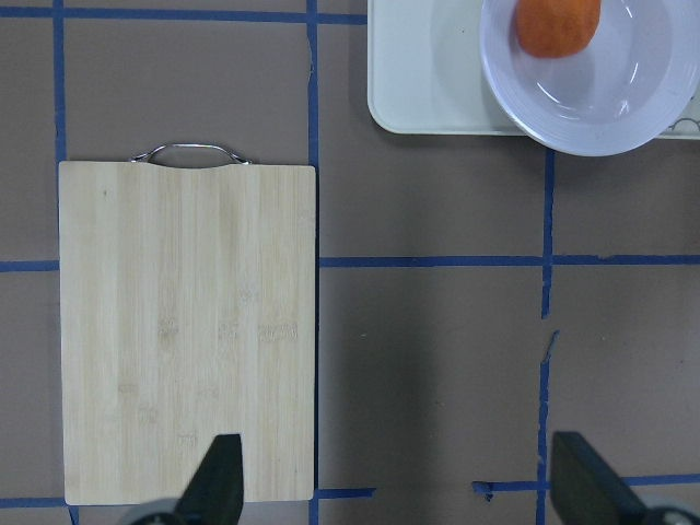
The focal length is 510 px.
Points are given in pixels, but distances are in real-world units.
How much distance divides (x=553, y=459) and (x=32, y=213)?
0.51 metres

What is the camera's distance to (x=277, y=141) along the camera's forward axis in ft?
1.63

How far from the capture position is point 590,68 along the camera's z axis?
1.686ft

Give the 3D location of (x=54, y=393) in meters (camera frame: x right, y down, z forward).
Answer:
(-0.295, 0.129, 0.495)

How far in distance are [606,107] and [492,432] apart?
0.36 m

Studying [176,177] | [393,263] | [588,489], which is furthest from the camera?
[393,263]

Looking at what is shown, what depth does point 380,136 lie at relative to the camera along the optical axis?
19.86 inches

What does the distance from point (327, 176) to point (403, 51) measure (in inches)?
5.64

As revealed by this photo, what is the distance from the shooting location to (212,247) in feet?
1.59

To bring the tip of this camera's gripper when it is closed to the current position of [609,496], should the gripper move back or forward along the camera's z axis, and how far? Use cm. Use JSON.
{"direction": "back", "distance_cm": 4.8}

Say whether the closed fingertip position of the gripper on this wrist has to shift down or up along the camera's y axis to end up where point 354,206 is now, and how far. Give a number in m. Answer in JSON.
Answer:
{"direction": "up", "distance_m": 0.114}

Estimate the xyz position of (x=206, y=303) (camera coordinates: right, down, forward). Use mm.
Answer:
(-143, 40, 488)

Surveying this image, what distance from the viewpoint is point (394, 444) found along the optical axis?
20.60 inches

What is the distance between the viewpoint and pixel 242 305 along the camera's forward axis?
49.1 centimetres

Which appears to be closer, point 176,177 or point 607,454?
point 176,177

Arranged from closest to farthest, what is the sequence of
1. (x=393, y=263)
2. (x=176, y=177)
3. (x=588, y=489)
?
(x=588, y=489)
(x=176, y=177)
(x=393, y=263)

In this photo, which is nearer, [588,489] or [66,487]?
[588,489]

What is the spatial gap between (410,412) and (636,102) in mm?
393

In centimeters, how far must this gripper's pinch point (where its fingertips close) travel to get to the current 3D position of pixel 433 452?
39.8

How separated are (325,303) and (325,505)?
0.21 metres

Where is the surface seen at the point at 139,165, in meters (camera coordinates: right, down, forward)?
(-0.203, -0.091, 0.477)

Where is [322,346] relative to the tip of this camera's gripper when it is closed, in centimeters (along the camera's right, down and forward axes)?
(-4.5, 2.7, 35.3)

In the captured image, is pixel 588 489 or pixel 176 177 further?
pixel 176 177

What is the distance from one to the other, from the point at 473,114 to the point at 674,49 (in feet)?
0.69

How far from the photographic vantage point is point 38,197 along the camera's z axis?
48.4 centimetres

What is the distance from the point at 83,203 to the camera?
475 mm

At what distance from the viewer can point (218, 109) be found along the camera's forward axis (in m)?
0.49
